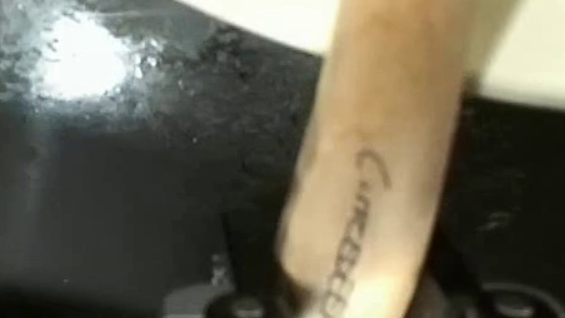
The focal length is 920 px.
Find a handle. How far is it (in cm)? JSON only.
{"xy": [370, 168], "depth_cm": 13.7}
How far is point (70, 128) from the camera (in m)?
0.274
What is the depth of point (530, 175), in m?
0.258
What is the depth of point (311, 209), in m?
0.144
